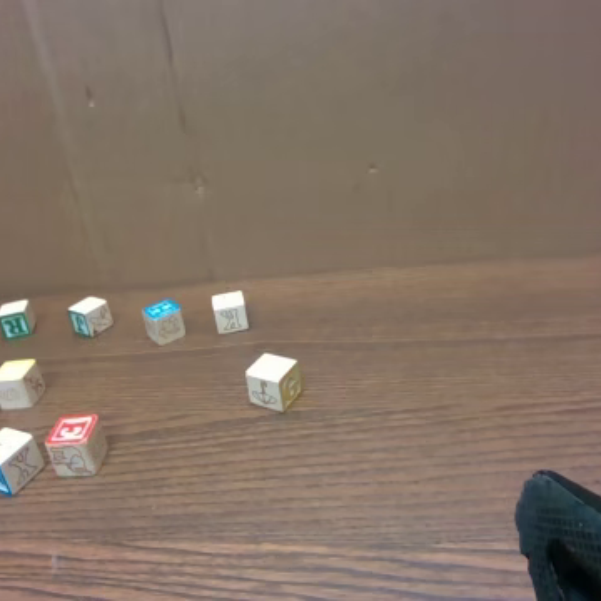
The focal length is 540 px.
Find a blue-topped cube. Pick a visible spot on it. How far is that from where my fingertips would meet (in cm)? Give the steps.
Where the fingertips would meet: at (259, 497), depth ≈ 9.5 cm
Blue-topped cube: at (162, 318), depth ≈ 51.8 cm
Ahead = object depth - fingertip depth = 51.8 - 9.5 = 42.3 cm
Right of the fingertips ≈ -9.3 cm
Down from the fingertips ≈ -1.6 cm
Total distance = √(ahead² + right² + down²) = √(42.3² + (-9.3)² + (-1.6)²) = 43.3 cm
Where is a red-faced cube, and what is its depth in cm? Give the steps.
Location: (77, 439)
Edges: (47, 448), (106, 443)
Apparent size = √((106 - 47)² + (448 - 443)²) = 59 px
True size ≈ 3.9 cm
Depth = focal length × true size / apparent size = 540 × 3.9 / 59 = 35.7 cm
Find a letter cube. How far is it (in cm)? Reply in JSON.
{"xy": [7, 458], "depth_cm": 36.0}
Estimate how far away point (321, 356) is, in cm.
46.8
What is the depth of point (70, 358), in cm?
53.3
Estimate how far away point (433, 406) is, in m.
0.386
